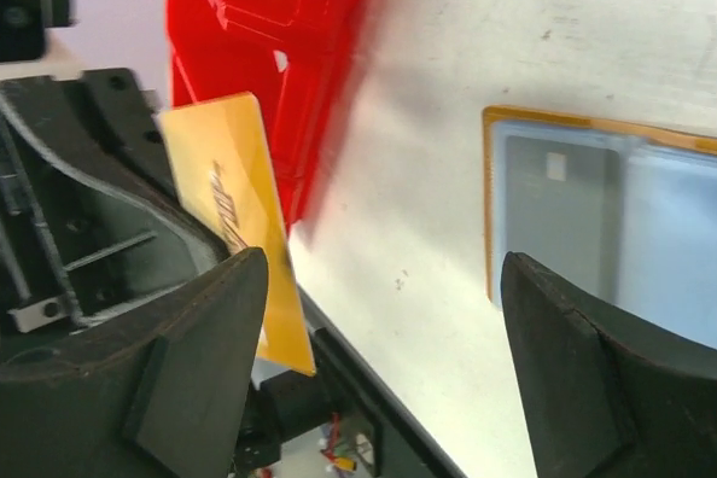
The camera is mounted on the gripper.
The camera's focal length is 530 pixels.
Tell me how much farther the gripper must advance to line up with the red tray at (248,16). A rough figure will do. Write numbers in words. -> Eight inches
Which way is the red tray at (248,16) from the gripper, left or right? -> Left
